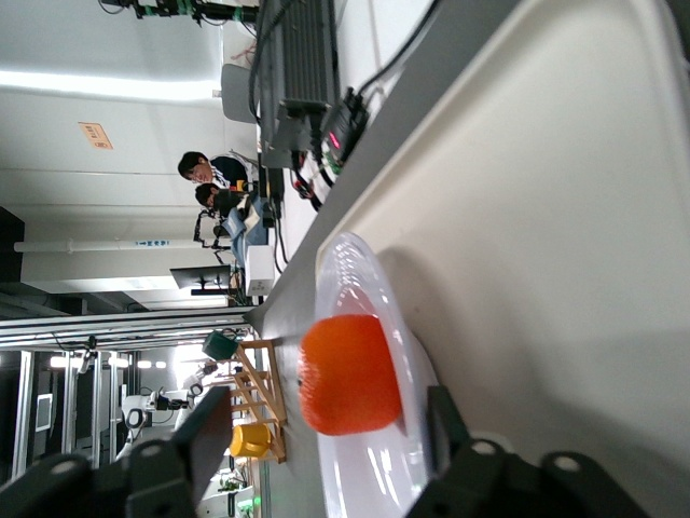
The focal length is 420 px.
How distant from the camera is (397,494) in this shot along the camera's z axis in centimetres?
25.2

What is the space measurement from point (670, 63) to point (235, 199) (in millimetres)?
1316

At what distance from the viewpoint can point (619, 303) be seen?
4.23 inches

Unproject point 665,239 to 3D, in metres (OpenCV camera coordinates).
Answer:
(0.073, -0.005, 0.095)

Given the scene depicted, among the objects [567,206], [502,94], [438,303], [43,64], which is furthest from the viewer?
[43,64]

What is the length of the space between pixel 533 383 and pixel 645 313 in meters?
0.05

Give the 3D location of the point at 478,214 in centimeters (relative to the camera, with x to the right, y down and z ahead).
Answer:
(5.2, -1.9, 16.8)

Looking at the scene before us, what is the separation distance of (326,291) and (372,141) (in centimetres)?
11.6

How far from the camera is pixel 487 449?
11.0 centimetres

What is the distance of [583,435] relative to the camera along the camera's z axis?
0.12 m

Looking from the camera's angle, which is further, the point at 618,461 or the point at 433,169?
the point at 433,169

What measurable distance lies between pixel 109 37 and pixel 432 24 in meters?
3.30

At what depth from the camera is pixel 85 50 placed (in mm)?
2797

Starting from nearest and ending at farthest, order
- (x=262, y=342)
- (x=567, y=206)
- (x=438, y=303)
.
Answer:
1. (x=567, y=206)
2. (x=438, y=303)
3. (x=262, y=342)

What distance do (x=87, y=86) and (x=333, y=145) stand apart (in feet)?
11.53

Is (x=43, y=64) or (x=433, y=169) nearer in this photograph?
(x=433, y=169)

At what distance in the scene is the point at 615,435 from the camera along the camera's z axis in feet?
0.36

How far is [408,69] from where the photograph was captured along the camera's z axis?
0.804 ft

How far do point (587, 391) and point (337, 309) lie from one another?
18.9 centimetres

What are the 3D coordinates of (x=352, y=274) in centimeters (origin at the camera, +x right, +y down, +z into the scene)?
(0.2, 0.9, 25.0)

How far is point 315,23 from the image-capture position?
42.2 cm

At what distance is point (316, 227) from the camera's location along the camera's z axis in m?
0.51

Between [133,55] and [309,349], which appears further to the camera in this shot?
[133,55]
